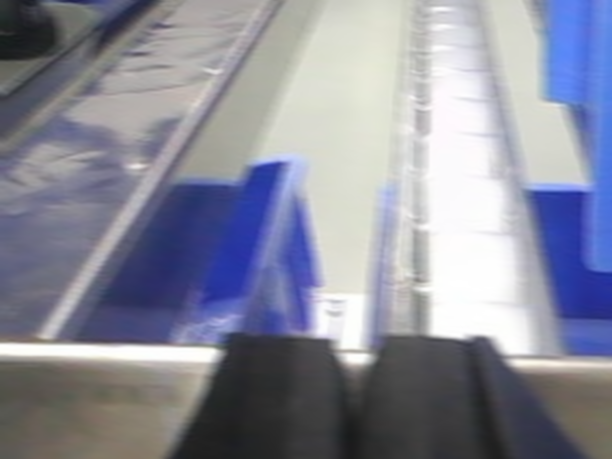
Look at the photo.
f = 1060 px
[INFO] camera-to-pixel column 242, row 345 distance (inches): 4
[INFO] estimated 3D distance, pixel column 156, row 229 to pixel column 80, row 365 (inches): 4
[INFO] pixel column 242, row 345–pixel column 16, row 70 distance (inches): 11
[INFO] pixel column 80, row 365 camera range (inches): 6
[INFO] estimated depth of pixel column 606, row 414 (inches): 6
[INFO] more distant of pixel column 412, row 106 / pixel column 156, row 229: pixel column 412, row 106
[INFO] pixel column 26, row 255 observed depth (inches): 9
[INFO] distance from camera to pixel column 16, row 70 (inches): 14
